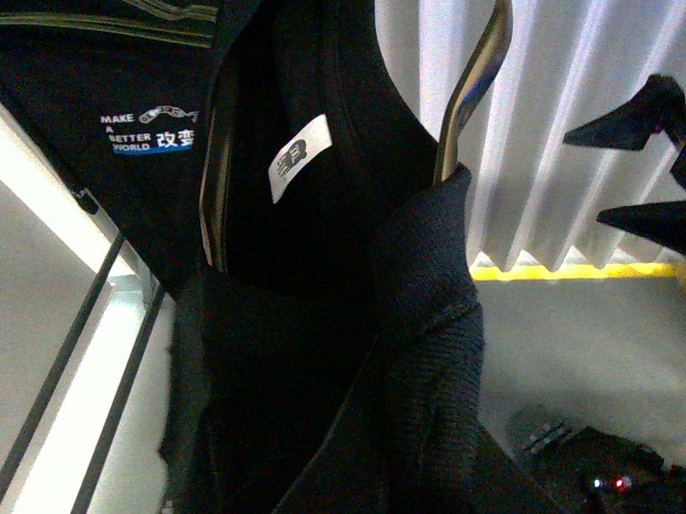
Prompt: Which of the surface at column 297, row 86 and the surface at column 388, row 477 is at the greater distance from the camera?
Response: The surface at column 297, row 86

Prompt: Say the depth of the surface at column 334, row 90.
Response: 13.6 centimeters

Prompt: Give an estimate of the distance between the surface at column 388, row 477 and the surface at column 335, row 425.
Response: 1.1 centimeters

